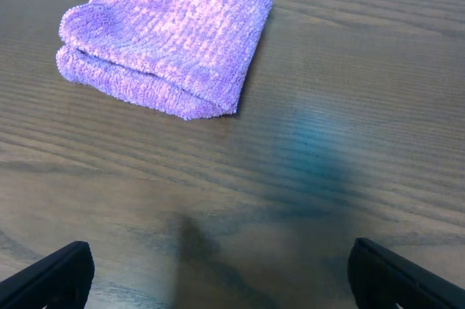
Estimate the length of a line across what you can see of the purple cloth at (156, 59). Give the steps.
Physical size ≈ 15.1 cm
Edge pixels: (57, 59), (250, 59)
Size in the image = 250 − 57 = 193 px
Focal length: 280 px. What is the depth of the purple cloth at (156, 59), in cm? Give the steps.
Depth = focal length × physical size ÷ size in the image = 280 × 15.1 ÷ 193 = 21.9 cm
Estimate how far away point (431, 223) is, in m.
0.172
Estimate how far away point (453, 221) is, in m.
0.172
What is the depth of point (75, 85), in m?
0.239
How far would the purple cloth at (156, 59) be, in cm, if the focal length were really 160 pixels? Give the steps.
Depth = focal length × physical size ÷ size in the image = 160 × 15.1 ÷ 193 = 12.5 cm
